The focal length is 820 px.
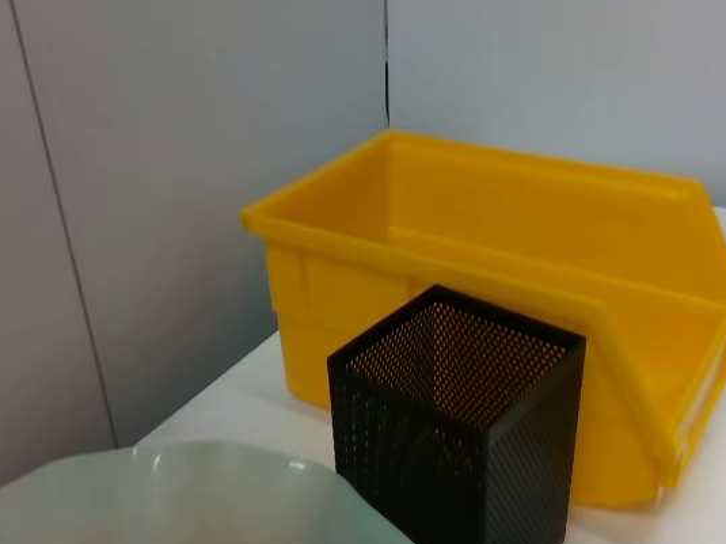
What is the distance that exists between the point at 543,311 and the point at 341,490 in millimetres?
107

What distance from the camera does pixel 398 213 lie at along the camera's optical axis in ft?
1.690

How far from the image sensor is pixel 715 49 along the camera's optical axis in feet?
2.178

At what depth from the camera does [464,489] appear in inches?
11.33

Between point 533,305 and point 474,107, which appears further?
point 474,107

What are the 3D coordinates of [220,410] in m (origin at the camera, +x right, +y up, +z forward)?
(-0.080, -0.077, 0.459)

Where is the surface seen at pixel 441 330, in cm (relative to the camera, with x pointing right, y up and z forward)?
(3.5, -2.6, 36.2)

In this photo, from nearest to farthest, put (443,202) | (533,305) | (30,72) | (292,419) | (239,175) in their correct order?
(533,305)
(30,72)
(292,419)
(443,202)
(239,175)

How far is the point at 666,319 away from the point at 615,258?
0.137 ft

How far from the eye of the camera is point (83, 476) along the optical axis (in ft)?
1.109

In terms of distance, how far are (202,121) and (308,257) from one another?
0.173m

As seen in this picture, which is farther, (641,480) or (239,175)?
(239,175)

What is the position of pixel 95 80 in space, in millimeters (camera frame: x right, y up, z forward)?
(-141, 101, 440)

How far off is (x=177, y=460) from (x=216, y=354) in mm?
229

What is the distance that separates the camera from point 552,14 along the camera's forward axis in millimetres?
705

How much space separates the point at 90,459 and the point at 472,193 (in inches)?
10.15

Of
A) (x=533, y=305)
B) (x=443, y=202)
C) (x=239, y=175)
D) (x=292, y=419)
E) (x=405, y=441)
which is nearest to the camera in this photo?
(x=405, y=441)

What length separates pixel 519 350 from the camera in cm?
33.8

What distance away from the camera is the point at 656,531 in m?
0.372

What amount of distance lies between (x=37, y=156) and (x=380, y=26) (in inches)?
16.24

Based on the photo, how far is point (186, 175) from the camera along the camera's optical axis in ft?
1.702

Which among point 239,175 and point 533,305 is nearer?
point 533,305

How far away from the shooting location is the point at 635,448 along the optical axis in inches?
13.50
